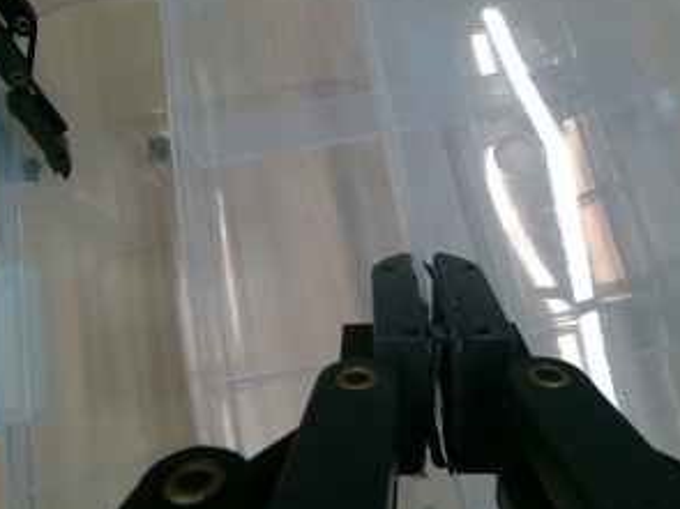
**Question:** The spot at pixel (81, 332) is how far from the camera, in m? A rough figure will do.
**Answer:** 0.31

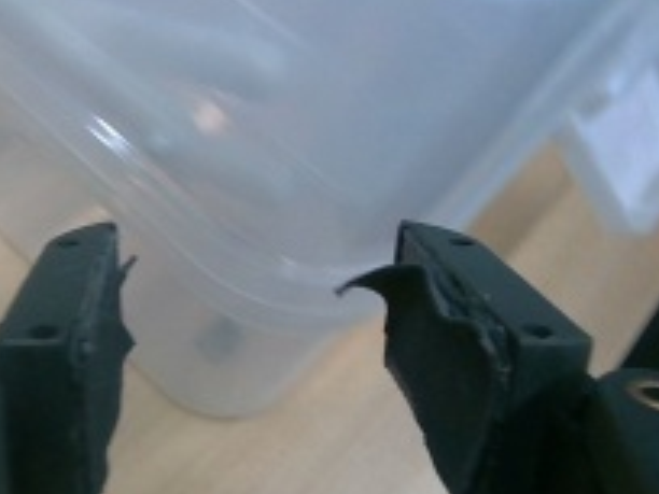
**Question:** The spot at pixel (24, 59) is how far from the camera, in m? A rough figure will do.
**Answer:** 0.15

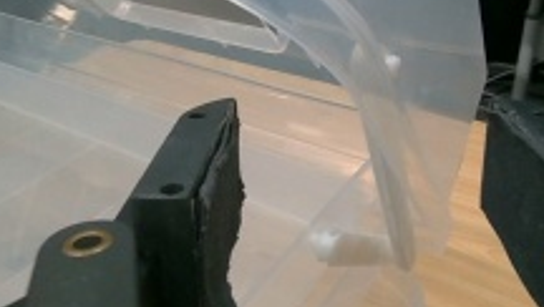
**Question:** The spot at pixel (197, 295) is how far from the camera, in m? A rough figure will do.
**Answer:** 0.07

